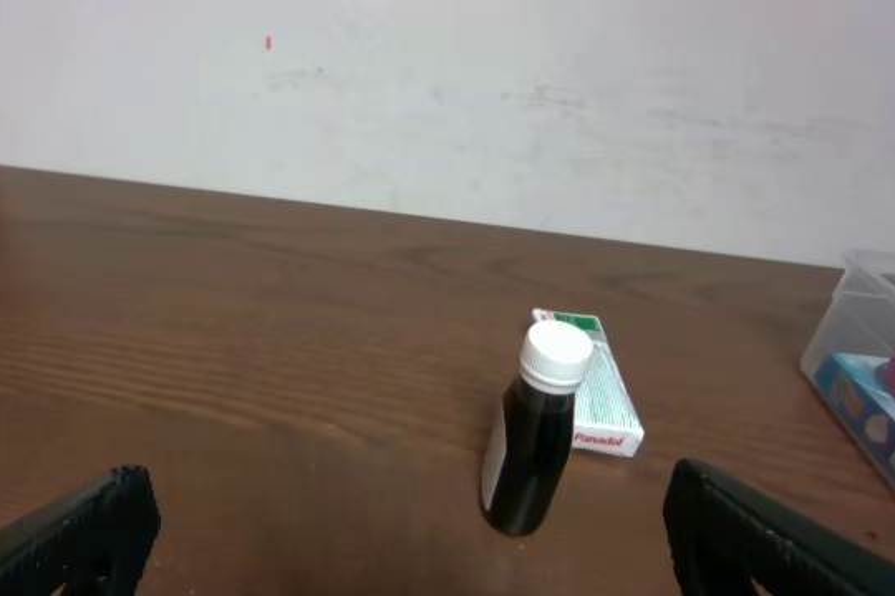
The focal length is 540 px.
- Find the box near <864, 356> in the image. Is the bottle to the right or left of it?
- Left
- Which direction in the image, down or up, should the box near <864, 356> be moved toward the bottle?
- Down
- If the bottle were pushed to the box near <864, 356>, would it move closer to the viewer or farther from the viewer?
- Farther
